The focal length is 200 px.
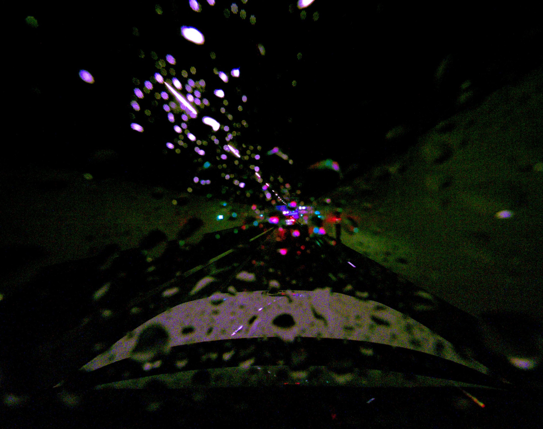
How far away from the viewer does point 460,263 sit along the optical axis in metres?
3.11

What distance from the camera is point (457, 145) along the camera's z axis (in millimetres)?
3111

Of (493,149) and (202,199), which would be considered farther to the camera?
(202,199)

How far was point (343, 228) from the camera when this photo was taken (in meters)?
9.96

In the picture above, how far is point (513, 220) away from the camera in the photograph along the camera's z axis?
94.2 inches

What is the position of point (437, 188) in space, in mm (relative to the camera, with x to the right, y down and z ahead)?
(2835, -431, 3552)

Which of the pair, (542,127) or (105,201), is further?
(105,201)

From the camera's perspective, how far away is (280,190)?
29936mm

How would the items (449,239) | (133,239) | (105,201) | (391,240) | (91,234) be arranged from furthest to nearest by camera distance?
(133,239) → (105,201) → (91,234) → (391,240) → (449,239)

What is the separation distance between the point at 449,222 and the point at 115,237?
1077 centimetres

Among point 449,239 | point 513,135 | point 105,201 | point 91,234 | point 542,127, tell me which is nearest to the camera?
point 542,127

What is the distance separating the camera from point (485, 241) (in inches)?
107

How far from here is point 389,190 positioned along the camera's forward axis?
532 cm

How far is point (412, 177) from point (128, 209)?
34.9ft

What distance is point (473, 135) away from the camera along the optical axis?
9.40 ft

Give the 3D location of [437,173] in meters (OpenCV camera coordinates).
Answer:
(2.81, -0.68, 3.51)

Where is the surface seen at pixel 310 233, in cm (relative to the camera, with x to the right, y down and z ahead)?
(293, 167, 1674)

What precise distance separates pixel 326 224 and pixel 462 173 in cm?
1222

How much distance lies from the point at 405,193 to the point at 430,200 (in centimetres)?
82

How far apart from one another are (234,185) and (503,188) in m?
22.2

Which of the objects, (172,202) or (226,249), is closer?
(226,249)

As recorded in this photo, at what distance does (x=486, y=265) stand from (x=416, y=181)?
1.92 metres

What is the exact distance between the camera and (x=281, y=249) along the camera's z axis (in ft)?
29.4
